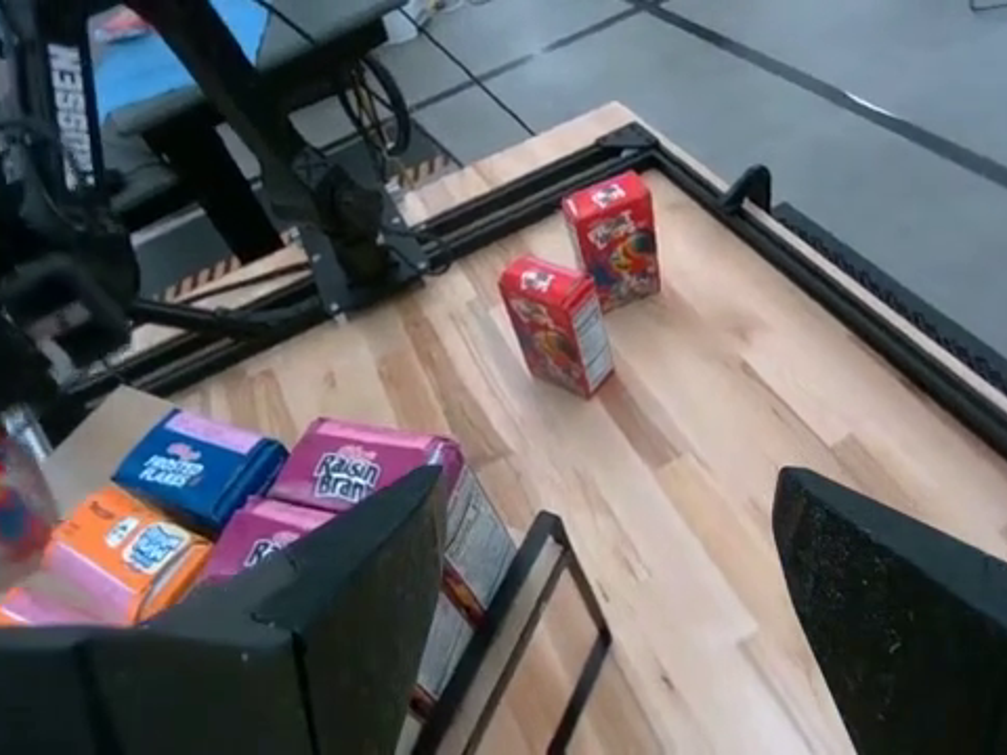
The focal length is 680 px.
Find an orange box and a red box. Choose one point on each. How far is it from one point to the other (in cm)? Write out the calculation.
Orange box: at (126, 556), depth ≈ 26.5 cm
Red box: at (607, 210), depth ≈ 60.5 cm
Gap across the image ≈ 30.8 cm
Depth gap = 60.5 - 26.5 = 34.0 cm
Straight-line distance = sqrt(gap across the image^2 + depth gap^2) = sqrt(30.8^2 + 34.0^2) = 45.9 cm
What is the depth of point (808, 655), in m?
0.441
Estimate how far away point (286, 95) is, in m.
1.001
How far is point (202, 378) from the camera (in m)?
0.757
